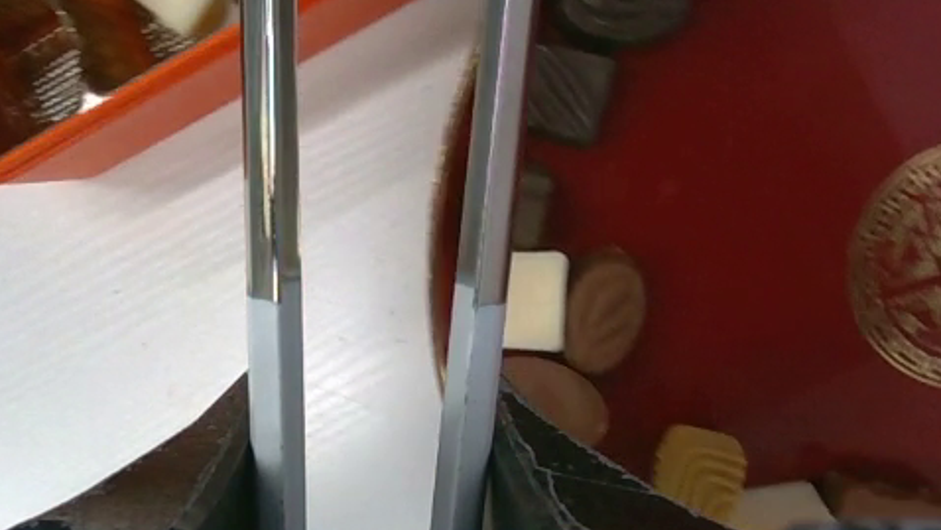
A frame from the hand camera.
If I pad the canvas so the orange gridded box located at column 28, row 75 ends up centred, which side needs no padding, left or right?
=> right
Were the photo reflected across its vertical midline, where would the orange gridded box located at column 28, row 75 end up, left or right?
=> right
